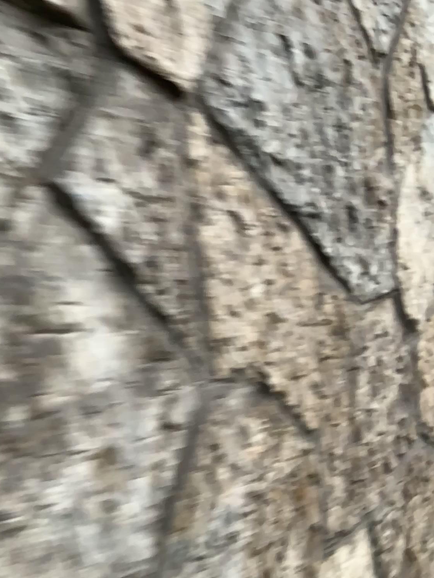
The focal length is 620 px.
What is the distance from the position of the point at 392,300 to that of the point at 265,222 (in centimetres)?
39

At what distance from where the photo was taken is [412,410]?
1194mm

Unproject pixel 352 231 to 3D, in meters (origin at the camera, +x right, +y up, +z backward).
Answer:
(0.22, 0.09, -1.02)

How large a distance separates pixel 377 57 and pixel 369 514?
2.62 ft

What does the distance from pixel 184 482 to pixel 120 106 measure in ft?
1.39

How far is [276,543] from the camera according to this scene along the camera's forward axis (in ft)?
2.78

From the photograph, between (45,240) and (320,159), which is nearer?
(45,240)

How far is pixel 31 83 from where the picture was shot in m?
0.58

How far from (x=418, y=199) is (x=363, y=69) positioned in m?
0.30

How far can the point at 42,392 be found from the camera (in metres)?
0.58

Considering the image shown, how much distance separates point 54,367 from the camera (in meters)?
0.59

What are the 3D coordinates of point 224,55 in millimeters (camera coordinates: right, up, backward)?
(10, 299, -786)

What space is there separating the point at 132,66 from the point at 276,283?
0.35 metres

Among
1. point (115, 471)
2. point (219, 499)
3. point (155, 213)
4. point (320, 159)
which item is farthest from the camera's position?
point (320, 159)

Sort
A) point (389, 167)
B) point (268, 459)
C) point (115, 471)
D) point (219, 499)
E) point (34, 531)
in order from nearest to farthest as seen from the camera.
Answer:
point (34, 531)
point (115, 471)
point (219, 499)
point (268, 459)
point (389, 167)

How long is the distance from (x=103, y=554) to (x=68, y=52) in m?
0.50

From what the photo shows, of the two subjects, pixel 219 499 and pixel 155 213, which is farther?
pixel 219 499

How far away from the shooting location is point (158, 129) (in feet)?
2.31

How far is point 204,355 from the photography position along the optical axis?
0.75 m

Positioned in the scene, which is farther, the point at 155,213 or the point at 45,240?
the point at 155,213

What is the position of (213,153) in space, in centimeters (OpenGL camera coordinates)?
(0, 17, -77)

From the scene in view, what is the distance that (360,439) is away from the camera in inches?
40.6

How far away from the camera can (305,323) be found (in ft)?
2.97
